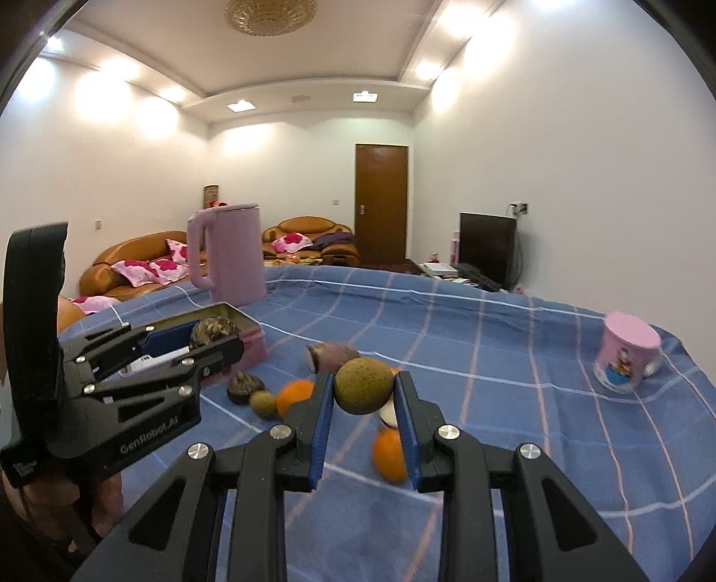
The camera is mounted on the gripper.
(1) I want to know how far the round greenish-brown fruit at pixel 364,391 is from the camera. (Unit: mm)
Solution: about 107 mm
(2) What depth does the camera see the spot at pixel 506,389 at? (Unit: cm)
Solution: about 28.2 cm
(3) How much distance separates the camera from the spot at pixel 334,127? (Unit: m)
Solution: about 3.832 m
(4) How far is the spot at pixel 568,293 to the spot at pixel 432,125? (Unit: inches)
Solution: about 118.3 in
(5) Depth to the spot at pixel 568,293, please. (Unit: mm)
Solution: about 1110 mm
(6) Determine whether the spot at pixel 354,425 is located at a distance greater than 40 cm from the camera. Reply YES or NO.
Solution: NO
